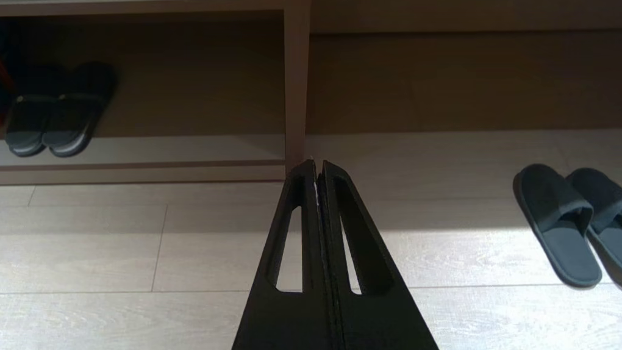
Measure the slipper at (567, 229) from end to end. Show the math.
Actual size: about 26.2 cm
Opposite edges: (532, 165), (597, 282)
Size in the image = sqrt((597 - 532)^2 + (282 - 165)^2) = 134 px
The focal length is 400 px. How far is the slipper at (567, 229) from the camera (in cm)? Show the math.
Distance = focal length * actual size / size in the image = 400 * 26.2 / 134 = 78.2 cm
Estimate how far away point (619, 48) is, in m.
1.106
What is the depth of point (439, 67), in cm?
107.8
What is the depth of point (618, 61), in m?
1.078
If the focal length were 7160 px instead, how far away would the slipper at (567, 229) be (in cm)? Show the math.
Distance = focal length * actual size / size in the image = 7160 * 26.2 / 134 = 1399.9 cm
